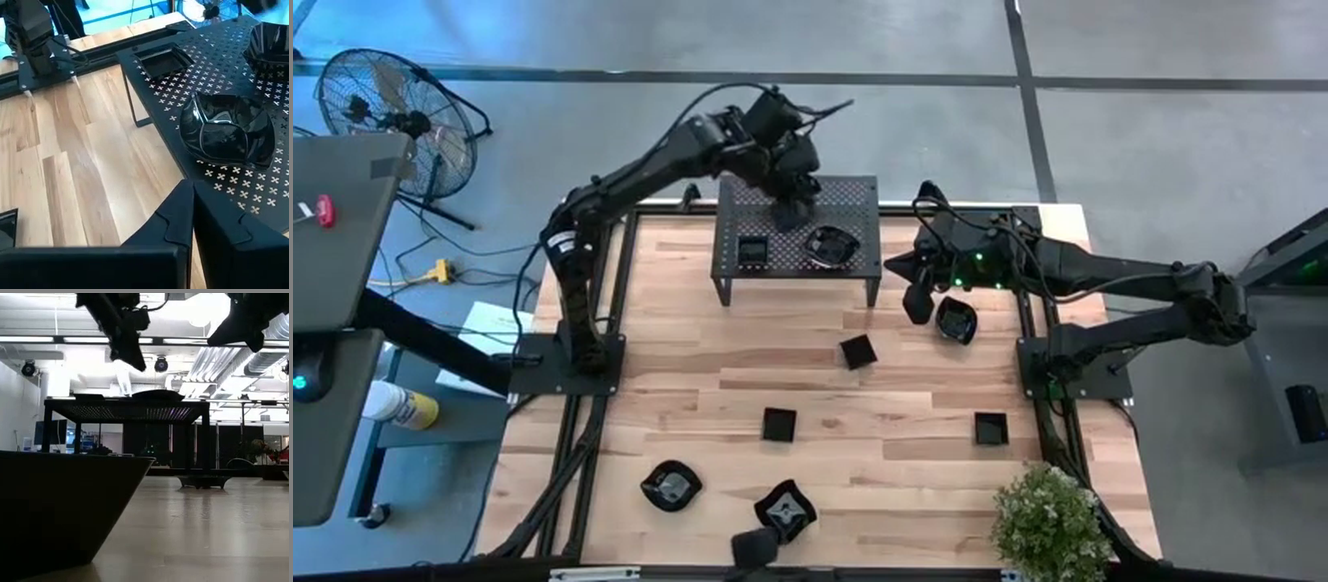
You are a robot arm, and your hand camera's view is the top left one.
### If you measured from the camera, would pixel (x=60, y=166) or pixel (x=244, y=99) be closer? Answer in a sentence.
From the camera's viewpoint, the closer of pixel (x=60, y=166) and pixel (x=244, y=99) is pixel (x=244, y=99).

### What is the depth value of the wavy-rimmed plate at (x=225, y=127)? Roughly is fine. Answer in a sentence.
Along the camera's viewing axis, the wavy-rimmed plate at (x=225, y=127) is 232 millimetres out.

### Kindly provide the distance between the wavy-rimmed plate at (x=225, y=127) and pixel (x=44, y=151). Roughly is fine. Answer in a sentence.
The straight-line distance between the wavy-rimmed plate at (x=225, y=127) and pixel (x=44, y=151) is 366 millimetres.

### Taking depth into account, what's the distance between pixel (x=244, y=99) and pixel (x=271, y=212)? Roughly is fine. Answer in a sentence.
A straight line from pixel (x=244, y=99) to pixel (x=271, y=212) would be 110 millimetres long.

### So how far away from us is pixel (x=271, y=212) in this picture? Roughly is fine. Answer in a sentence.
The estimated depth of pixel (x=271, y=212) from the camera is 199 millimetres.

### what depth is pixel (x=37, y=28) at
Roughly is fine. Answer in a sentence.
Along the camera's viewing axis, pixel (x=37, y=28) is 535 millimetres out.

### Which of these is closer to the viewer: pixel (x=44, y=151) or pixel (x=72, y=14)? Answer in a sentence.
Depth-wise, of pixel (x=44, y=151) and pixel (x=72, y=14), the nearer is pixel (x=44, y=151).

